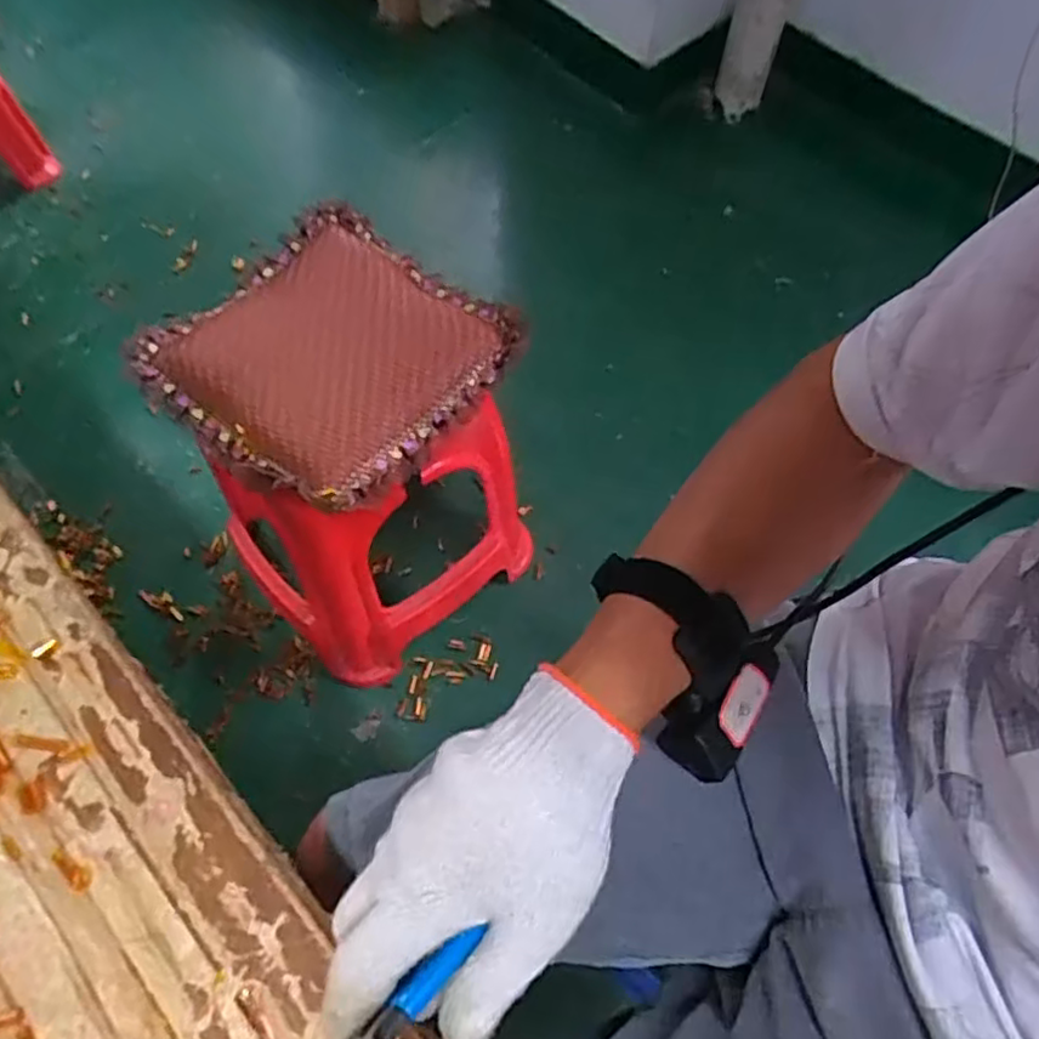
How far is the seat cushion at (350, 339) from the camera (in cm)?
82.4
